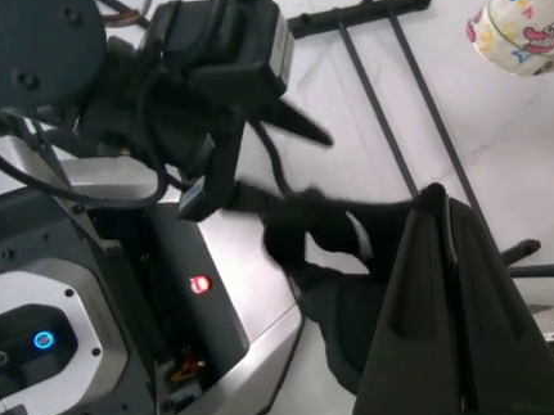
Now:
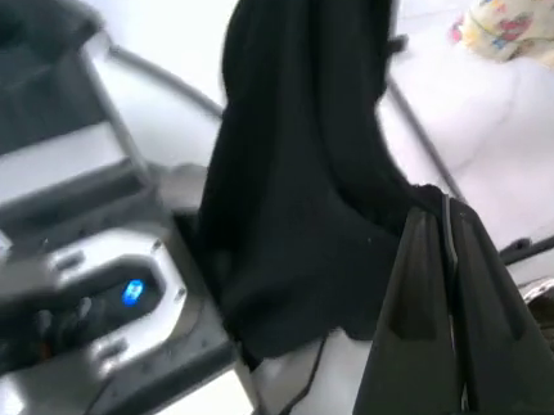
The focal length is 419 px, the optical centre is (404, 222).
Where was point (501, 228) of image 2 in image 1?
[508, 226]
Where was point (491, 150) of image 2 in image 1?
[511, 136]
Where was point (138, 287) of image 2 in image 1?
[46, 339]
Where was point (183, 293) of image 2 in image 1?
[98, 352]
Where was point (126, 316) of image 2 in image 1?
[31, 375]
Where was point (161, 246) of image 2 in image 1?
[73, 294]
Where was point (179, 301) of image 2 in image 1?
[94, 362]
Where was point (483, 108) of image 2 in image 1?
[510, 86]
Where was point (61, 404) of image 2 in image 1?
out of view
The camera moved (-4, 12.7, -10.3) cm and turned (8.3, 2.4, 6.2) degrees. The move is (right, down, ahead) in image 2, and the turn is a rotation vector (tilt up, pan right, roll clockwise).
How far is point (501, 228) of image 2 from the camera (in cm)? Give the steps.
In image 1: (508, 226)
Lens distortion: small
With the camera's turn undone = (508, 226) rotated by (-8.3, -2.4, -6.2) degrees = (494, 276)
Disparity in y = 276 - 228 = 48 px
Pixels from centre = 276 - 222 = 54 px
Depth = (focal length * move down - pixels from centre * move ahead) / disparity = (419 * 12.7 - 54 * (-10.3)) / 48 = (5321.3 - (-556.2)) / 48 = 5877.5 / 48 = 122.4 cm
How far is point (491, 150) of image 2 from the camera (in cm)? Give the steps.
In image 1: (511, 136)
Lens distortion: small
With the camera's turn undone = (511, 136) rotated by (-8.3, -2.4, -6.2) degrees = (484, 189)
Disparity in y = 189 - 150 = 39 px
Pixels from centre = 189 - 222 = -33 px
Depth = (focal length * move down - pixels from centre * move ahead) / disparity = (419 * 12.7 - (-33) * (-10.3)) / 39 = (5321.3 - 339.9) / 39 = 4981.4 / 39 = 127.7 cm
